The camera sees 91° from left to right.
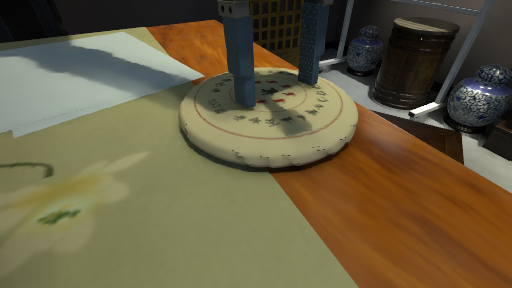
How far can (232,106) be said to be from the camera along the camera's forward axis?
0.758ft

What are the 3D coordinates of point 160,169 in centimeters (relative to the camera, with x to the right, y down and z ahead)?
(-7.7, 2.0, 20.1)

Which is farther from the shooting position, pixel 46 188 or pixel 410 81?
pixel 410 81

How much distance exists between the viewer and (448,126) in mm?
1520

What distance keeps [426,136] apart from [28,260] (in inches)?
35.16

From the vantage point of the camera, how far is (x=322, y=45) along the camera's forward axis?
9.54 inches

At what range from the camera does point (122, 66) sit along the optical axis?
1.201 ft

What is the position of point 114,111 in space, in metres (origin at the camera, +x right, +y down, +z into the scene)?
(-0.153, -0.035, 0.271)

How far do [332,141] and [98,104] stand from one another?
10.00 inches

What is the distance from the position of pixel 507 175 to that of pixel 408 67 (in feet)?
2.445

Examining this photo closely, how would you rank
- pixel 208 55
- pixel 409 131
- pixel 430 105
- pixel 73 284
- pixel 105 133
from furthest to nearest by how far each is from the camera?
pixel 430 105 → pixel 409 131 → pixel 208 55 → pixel 105 133 → pixel 73 284

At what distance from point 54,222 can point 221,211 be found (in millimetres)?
108

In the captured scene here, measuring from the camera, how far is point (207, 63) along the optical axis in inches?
15.06

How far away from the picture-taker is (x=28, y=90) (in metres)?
0.307

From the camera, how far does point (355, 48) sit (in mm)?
1986

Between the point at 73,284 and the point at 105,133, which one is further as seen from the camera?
the point at 105,133

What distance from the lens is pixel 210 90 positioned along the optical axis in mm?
259

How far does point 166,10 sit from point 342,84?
1.414m

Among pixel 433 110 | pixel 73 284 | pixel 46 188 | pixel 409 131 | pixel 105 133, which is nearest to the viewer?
pixel 73 284

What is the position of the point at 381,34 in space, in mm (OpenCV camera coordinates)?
(1074, -937, 2145)

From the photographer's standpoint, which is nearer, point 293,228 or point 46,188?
point 293,228

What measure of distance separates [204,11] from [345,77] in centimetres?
123.2

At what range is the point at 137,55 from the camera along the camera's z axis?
0.404m
